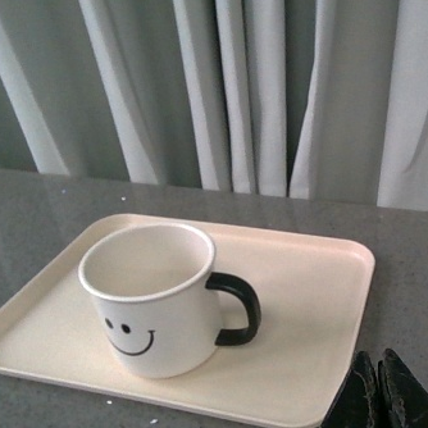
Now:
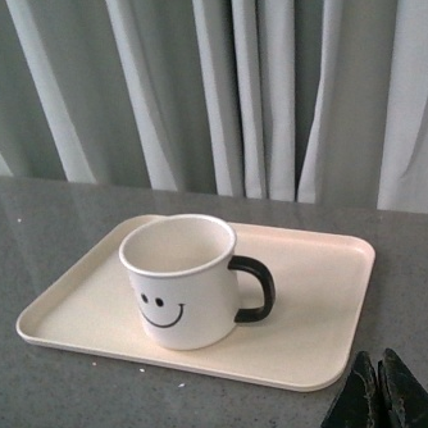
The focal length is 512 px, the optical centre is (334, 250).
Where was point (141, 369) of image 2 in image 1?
[108, 401]
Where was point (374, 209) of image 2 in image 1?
[374, 206]
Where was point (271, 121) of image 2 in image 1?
[259, 109]
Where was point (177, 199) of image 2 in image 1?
[158, 193]
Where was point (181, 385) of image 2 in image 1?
[153, 421]
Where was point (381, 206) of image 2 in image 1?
[381, 203]
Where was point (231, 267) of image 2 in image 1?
[209, 286]
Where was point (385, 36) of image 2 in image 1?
[387, 14]
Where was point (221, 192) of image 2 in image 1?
[206, 186]
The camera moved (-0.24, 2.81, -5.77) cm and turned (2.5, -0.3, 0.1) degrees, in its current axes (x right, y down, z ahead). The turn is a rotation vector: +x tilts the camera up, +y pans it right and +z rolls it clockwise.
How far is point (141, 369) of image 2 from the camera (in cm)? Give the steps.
Same point in image 1: (108, 401)
Lens distortion: small
Without the rotation = (108, 401) rotated by (-2.5, 0.3, -0.1) degrees = (108, 426)
Parallax in y = 426 - 369 = 57 px
Pixels from centre = 426 - 250 = 176 px
Depth = (focal length * move down - pixels from centre * move ahead) / parallax = (512 * 2.81 - 176 * (-5.77)) / 57 = (1438.72 - (-1015.52)) / 57 = 2454.24 / 57 = 43.1 cm
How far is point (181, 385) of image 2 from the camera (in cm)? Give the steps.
Same point in image 1: (153, 421)
Lens distortion: small
Without the rotation = (153, 421) rotated by (-2.5, 0.3, -0.1) degrees = (154, 446)
Parallax in y = 446 - 385 = 61 px
Pixels from centre = 446 - 250 = 196 px
Depth = (focal length * move down - pixels from centre * move ahead) / parallax = (512 * 2.81 - 196 * (-5.77)) / 61 = (1438.72 - (-1130.92)) / 61 = 2569.64 / 61 = 42.1 cm
